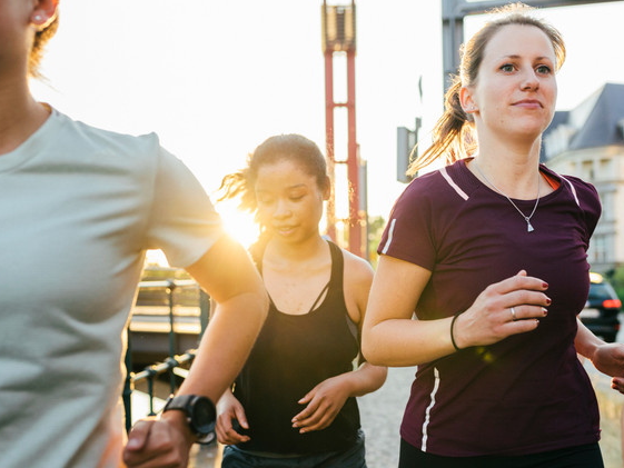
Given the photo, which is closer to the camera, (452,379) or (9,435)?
(9,435)

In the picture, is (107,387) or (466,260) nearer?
(107,387)

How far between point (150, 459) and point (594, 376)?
8.76 m

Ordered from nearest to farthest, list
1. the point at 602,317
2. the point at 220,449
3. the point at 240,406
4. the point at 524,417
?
the point at 524,417 < the point at 240,406 < the point at 220,449 < the point at 602,317

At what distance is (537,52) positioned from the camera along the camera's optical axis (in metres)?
2.00

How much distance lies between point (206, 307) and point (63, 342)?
157 inches

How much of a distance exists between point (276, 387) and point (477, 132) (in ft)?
3.80

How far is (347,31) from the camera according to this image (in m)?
15.1

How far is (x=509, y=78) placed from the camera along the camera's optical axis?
1987 mm

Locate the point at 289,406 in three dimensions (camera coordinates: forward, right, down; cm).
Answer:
(248, -8, 63)

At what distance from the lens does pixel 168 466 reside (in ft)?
4.20

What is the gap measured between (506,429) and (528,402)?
0.31 ft

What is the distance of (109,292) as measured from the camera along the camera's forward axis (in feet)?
4.47

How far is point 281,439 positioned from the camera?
8.07 feet

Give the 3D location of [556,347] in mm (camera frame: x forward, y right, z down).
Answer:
(1878, 686, 318)

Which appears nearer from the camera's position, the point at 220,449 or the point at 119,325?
the point at 119,325

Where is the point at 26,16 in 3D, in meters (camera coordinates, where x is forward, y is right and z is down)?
(1.39, -0.57, -0.44)

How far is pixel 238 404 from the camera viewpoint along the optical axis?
98.2 inches

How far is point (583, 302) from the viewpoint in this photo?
77.4 inches

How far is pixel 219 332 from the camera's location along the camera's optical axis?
4.98 feet

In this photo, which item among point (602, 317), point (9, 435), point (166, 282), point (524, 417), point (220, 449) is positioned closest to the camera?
point (9, 435)

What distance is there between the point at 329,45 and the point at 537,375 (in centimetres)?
1430

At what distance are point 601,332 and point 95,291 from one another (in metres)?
15.4
